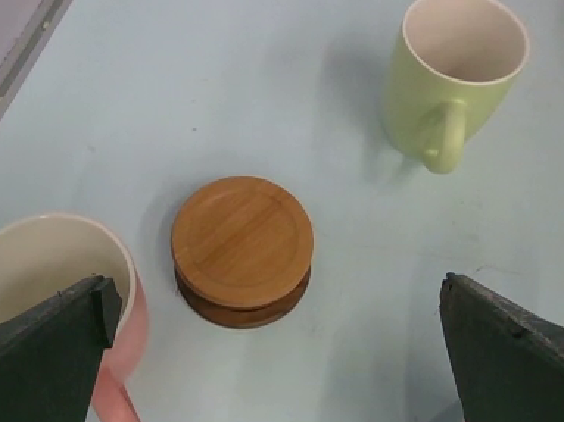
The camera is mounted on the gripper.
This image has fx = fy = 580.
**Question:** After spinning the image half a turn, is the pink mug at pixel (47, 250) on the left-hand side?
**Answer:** no

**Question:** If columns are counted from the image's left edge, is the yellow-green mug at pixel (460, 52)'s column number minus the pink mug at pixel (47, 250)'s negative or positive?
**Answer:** positive

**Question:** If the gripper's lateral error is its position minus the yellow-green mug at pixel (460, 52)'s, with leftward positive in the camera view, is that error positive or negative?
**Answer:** positive

